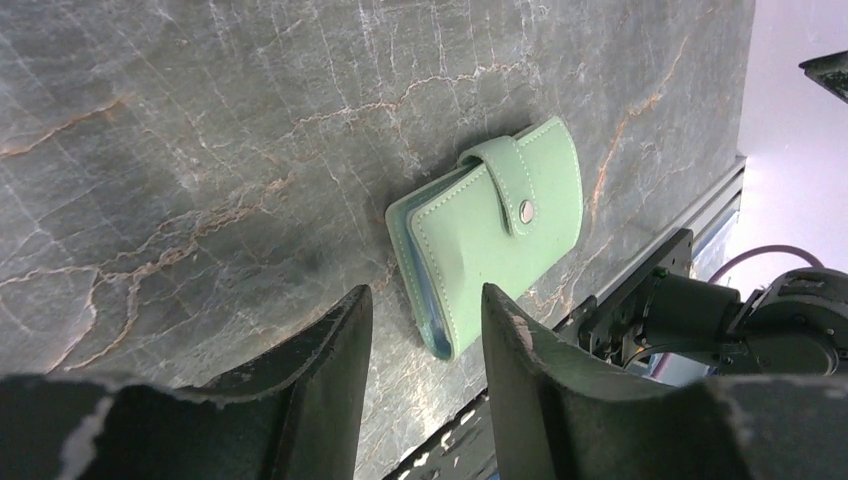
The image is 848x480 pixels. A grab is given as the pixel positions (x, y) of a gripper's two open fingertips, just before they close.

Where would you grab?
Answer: [[464, 128], [507, 295]]

